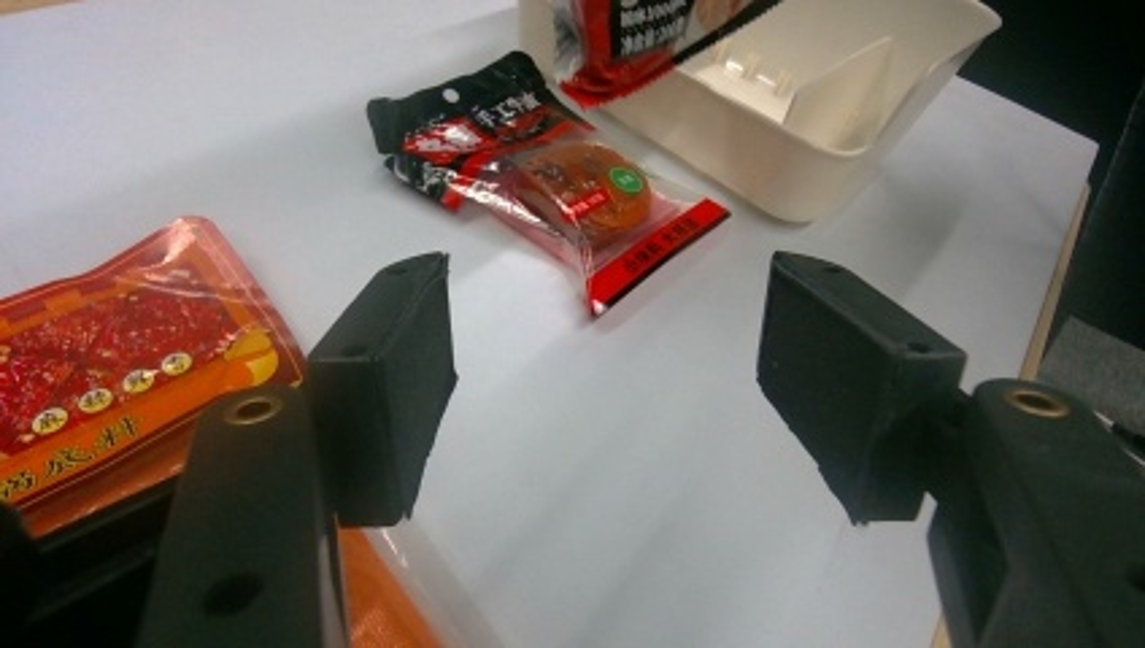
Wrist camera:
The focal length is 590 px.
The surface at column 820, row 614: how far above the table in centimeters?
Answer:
Approximately 0.0 cm.
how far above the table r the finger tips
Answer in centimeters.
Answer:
Approximately 10.4 cm.
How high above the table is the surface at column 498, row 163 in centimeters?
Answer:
Approximately 2.1 cm.
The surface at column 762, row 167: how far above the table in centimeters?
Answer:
Approximately 2.9 cm.
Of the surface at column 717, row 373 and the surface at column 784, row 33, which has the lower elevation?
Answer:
The surface at column 717, row 373.
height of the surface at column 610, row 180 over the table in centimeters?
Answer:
Approximately 2.2 cm.
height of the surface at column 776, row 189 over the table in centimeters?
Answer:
Approximately 2.2 cm.
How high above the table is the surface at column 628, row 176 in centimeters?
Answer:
Approximately 2.0 cm.
